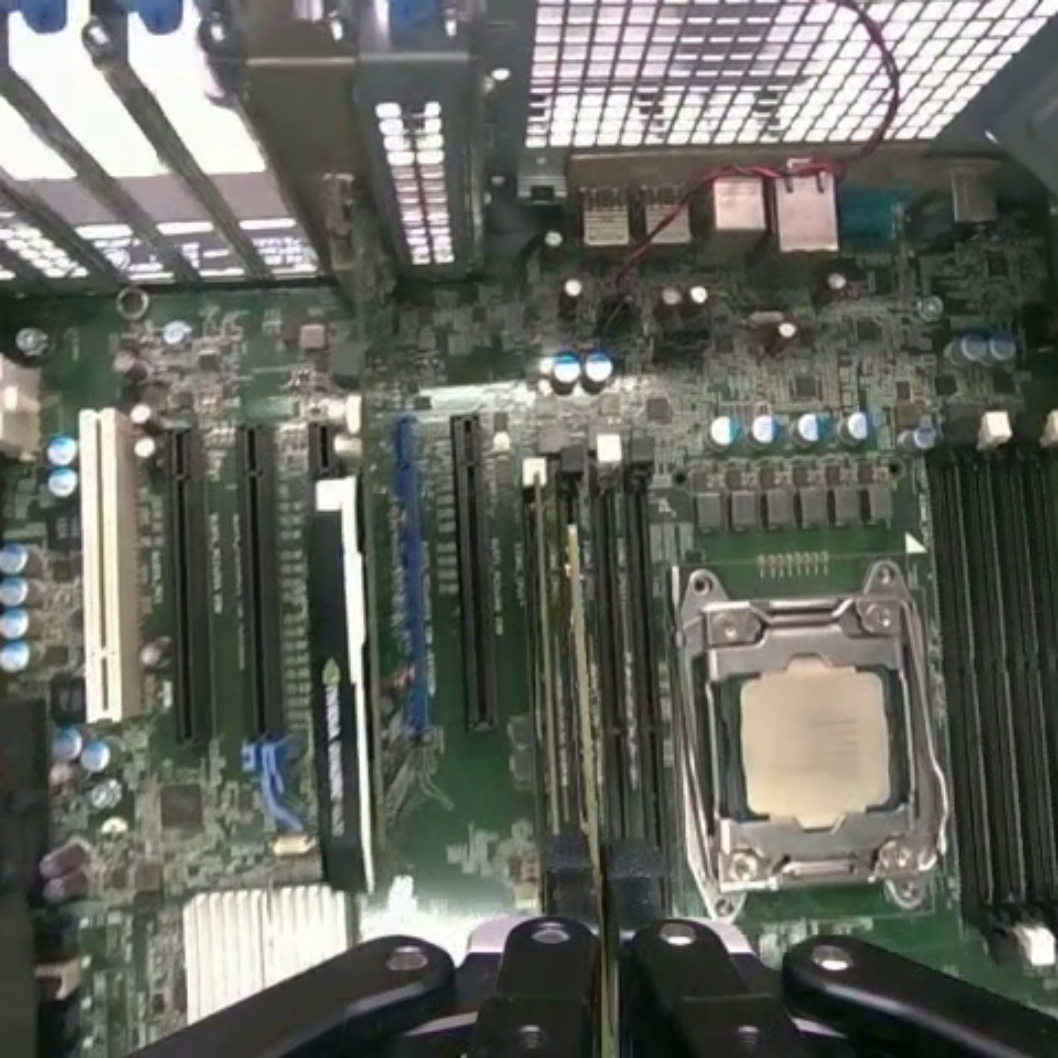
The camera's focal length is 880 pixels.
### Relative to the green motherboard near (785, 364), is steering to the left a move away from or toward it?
away from

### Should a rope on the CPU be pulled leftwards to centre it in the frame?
yes

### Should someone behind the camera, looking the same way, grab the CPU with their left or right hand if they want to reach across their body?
left

